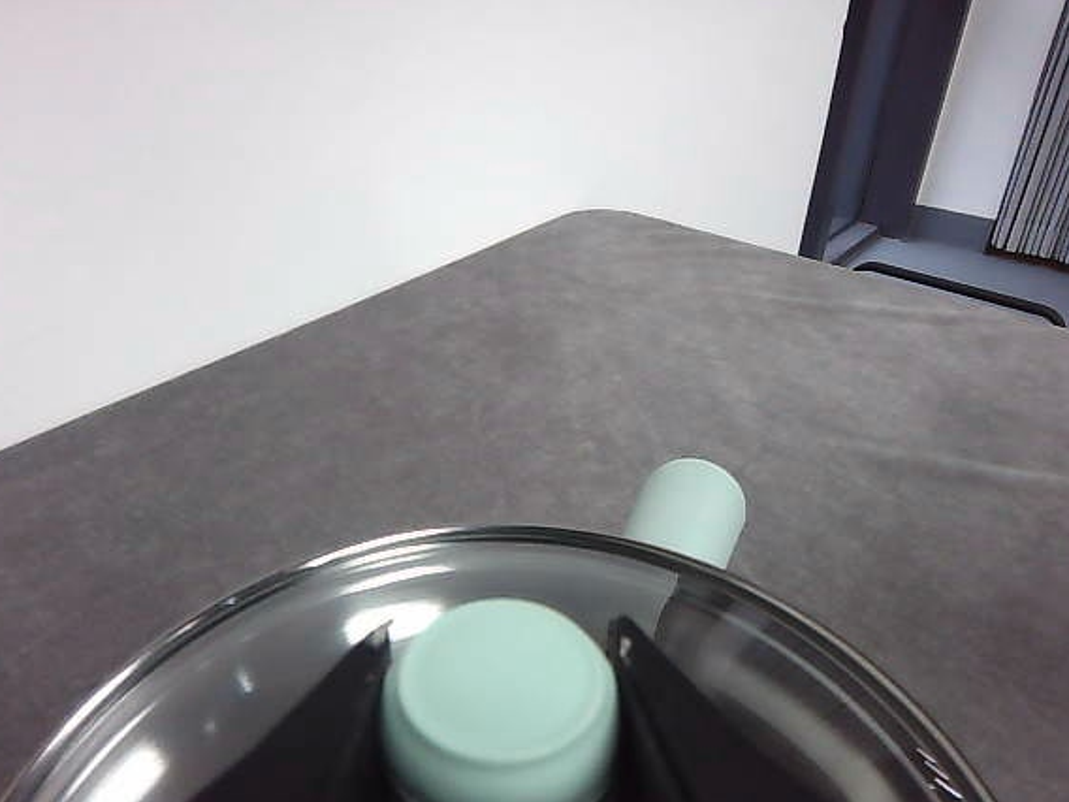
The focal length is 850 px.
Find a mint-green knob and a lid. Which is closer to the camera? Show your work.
Mint-green knob: at (499, 695), depth ≈ 10.4 cm
Lid: at (174, 720), depth ≈ 15.5 cm
Depths: 10.4 < 15.5
Closer to the camera: mint-green knob
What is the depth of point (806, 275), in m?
0.713
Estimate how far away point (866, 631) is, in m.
0.375
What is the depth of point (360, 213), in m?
0.625
